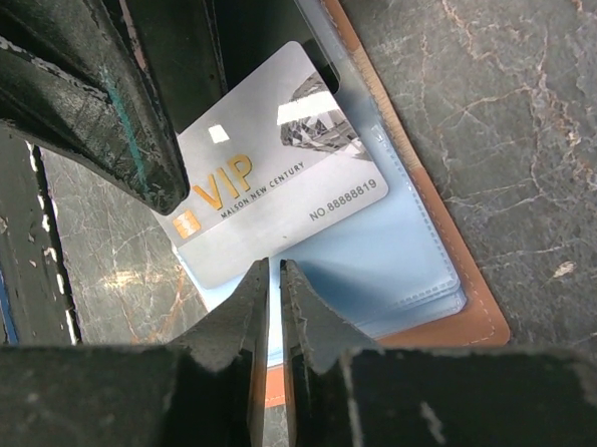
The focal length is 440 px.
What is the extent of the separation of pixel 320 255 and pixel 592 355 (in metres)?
0.08

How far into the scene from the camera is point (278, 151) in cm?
14.0

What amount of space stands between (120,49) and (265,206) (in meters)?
0.07

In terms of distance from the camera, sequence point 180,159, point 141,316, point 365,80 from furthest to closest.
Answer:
point 141,316
point 365,80
point 180,159

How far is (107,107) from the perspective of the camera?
106mm

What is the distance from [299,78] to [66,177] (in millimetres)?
147

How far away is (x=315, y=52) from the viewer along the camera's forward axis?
0.13 meters

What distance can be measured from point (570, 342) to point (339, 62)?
0.345ft

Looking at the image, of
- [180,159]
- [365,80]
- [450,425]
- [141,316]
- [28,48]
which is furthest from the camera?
[141,316]

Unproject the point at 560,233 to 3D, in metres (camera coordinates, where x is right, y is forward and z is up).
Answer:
(0.072, 0.122, -0.003)

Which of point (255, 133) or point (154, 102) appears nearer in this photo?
point (154, 102)

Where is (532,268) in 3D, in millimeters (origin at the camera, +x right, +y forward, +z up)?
(66, 126, -13)

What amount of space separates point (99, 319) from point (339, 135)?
16.5 centimetres

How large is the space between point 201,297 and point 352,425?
0.16m

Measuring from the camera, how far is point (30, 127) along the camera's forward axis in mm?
111

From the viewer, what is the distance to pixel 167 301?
195 mm

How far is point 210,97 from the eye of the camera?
5.64 inches

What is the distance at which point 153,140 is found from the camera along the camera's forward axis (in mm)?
110

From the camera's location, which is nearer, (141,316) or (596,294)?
(596,294)

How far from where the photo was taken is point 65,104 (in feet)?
0.35

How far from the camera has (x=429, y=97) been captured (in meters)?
0.13

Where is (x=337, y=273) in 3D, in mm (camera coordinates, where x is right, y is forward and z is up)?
(13, 144, -16)
